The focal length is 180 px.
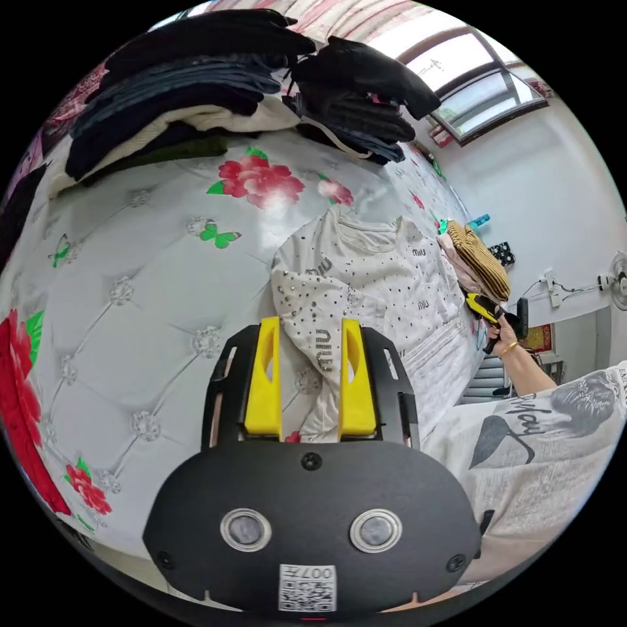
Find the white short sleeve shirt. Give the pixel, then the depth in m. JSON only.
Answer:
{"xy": [385, 274], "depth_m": 0.366}

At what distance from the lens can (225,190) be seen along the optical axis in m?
0.25

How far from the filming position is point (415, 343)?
0.38 m

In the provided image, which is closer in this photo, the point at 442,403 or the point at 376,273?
the point at 376,273

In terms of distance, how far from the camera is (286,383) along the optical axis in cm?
24.0

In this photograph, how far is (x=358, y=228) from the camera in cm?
35.4

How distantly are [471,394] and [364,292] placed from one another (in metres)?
0.65

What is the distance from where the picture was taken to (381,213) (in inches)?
18.08

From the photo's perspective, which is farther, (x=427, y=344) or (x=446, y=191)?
(x=446, y=191)

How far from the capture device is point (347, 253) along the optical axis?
0.32 meters

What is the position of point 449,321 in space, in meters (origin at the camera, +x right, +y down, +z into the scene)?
(0.440, 0.006, 0.512)

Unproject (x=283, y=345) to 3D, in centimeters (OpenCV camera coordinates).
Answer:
(-4.4, 3.6, 24.9)

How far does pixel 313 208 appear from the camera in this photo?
1.092 ft

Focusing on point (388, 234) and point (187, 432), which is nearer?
point (187, 432)

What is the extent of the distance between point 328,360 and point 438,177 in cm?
242.1

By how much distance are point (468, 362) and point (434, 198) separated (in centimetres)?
102.3

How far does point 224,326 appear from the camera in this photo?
21.5cm

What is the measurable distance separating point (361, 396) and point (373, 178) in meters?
0.69
